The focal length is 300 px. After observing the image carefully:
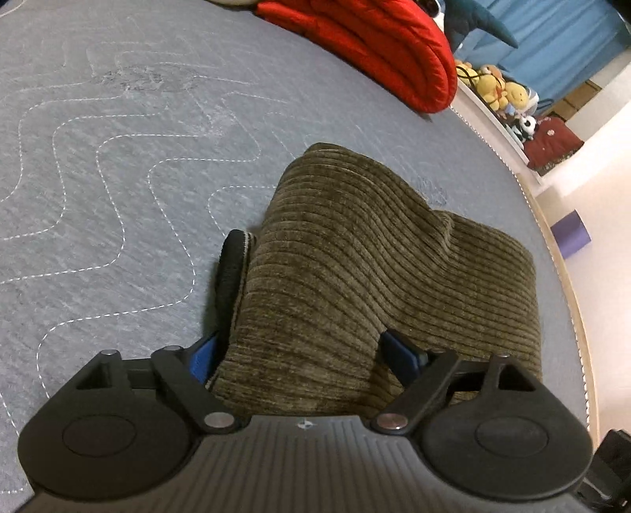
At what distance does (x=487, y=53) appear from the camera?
120.3 cm

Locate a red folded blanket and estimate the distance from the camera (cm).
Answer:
[374,47], 55.5 cm

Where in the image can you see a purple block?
(572, 234)

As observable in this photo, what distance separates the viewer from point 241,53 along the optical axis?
377mm

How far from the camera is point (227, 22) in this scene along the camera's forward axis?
0.43m

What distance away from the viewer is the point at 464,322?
0.545 ft

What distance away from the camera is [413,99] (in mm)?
648

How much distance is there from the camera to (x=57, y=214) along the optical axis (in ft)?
0.47

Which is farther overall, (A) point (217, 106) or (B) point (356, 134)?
(B) point (356, 134)

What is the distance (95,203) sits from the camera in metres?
0.16

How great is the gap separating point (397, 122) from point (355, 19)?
0.28 m

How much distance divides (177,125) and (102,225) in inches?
5.09

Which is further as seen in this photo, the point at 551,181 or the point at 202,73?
the point at 551,181

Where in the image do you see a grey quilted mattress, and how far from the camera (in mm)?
(118,158), 188 mm

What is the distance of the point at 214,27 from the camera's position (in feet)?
1.29

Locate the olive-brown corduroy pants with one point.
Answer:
(355, 256)

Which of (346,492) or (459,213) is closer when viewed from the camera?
(346,492)

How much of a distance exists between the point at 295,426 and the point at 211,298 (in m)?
0.13

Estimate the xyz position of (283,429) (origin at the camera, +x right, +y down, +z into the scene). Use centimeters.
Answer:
(-0.6, 3.9, 6.2)

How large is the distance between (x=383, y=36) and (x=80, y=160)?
2.216 ft

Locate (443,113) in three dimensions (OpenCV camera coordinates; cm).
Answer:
(52.3, -58.3, 93.7)
